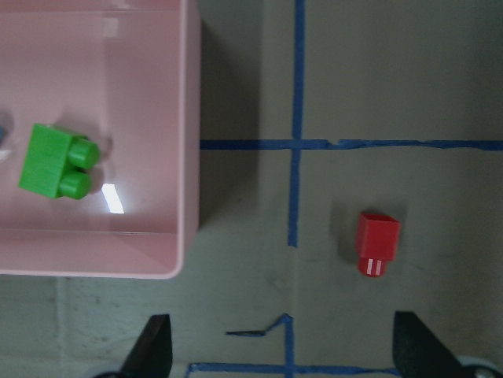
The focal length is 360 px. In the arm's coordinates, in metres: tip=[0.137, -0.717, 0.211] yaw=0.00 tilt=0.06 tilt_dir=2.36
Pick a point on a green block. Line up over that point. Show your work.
Green block: pixel (60, 153)
Going straight down, the gripper lands at: (274, 235)
Gap right in the image ≈ -0.197 m
Gap up in the image ≈ 0.086 m
Image right, in the arm's axes = (cos(yaw), sin(yaw)) = (cos(0.00), sin(0.00)) = (1.000, 0.000)
Image up, in the arm's axes = (-sin(yaw), cos(yaw)) = (0.000, 1.000)
Move = gap right · image right + gap up · image up = -0.197 · (1.000, 0.000) + 0.086 · (0.000, 1.000) = (-0.197, 0.086) m
Goal = tip + move = (0.137, -0.717) + (-0.197, 0.086) = (-0.060, -0.631) m
Length of the move = √((-0.197)² + 0.086²) = 0.215 m
Lined up before the move (within 0.02 m)? 0.215 ≥ 0.02, so no
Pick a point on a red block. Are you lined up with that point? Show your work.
Red block: pixel (378, 234)
Going straight down, the gripper lands at: (274, 235)
Gap right in the image ≈ 0.096 m
Gap up in the image ≈ 0.006 m
Image right, in the arm's axes = (cos(yaw), sin(yaw)) = (cos(0.00), sin(0.00)) = (1.000, 0.000)
Image up, in the arm's axes = (-sin(yaw), cos(yaw)) = (0.000, 1.000)
Move = gap right · image right + gap up · image up = 0.096 · (1.000, 0.000) + 0.006 · (0.000, 1.000) = (0.096, 0.006) m
Goal = tip + move = (0.137, -0.717) + (0.096, 0.006) = (0.233, -0.711) m
Length of the move = √(0.096² + 0.006²) = 0.096 m
Lined up (within 0.02 m)? 0.096 ≥ 0.02, so no
